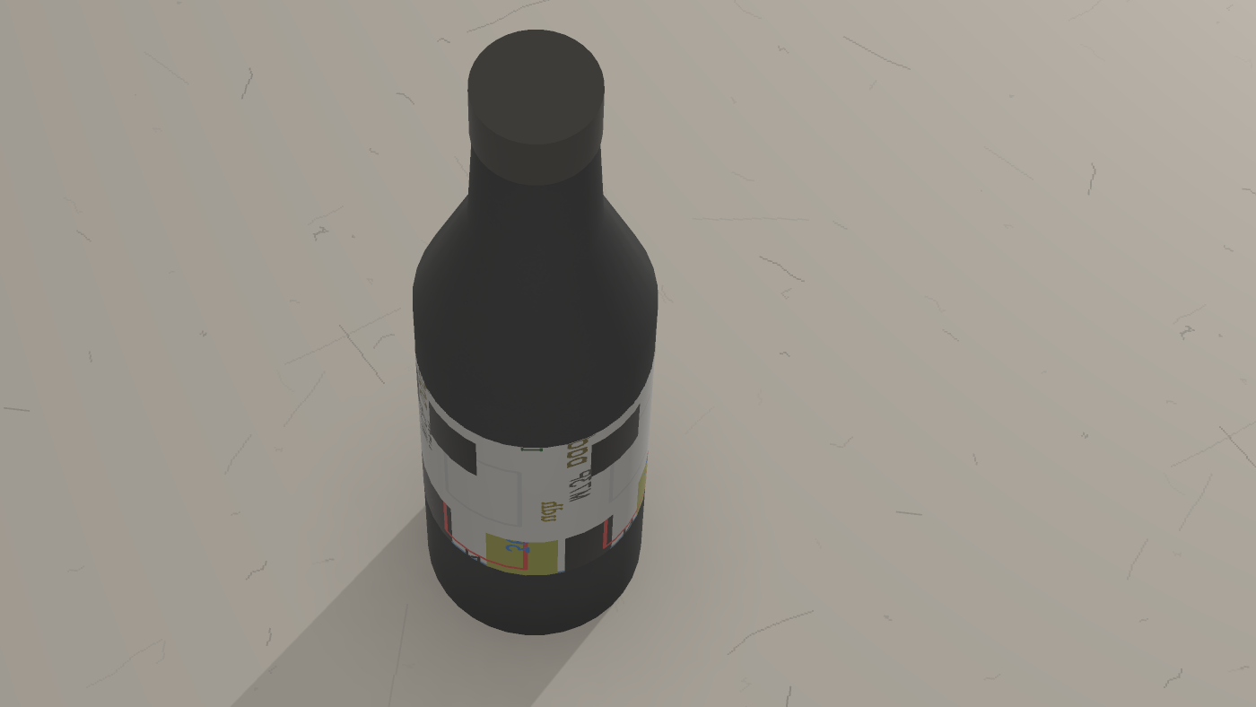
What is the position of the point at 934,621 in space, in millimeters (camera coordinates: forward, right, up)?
(904, 85, -75)

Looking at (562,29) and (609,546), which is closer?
(609,546)

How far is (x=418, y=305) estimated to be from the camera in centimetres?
78.5

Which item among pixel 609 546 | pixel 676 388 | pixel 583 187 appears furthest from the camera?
pixel 676 388

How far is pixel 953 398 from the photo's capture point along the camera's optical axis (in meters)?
0.94

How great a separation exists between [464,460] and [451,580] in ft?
0.28

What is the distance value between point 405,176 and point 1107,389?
0.22 m

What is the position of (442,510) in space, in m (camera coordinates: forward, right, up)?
(0.856, -0.049, -0.042)

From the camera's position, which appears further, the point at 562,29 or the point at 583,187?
the point at 562,29

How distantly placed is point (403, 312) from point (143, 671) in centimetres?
13.2

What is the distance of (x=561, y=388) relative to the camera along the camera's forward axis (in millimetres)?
775

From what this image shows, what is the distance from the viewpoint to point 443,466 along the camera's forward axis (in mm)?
831

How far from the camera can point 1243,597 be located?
0.91 metres

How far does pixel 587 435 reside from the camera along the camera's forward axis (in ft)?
2.62

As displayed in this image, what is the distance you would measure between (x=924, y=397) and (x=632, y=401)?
0.16m

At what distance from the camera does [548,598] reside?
34.54 inches

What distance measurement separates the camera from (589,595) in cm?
88.5

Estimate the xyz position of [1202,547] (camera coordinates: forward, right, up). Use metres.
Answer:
(0.917, 0.162, -0.055)

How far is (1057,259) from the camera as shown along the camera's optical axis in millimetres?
960

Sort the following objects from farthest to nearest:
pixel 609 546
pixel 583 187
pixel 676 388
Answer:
pixel 676 388
pixel 609 546
pixel 583 187

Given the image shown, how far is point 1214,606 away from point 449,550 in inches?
8.48

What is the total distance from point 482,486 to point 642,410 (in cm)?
4.5

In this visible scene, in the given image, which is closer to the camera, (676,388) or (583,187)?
(583,187)
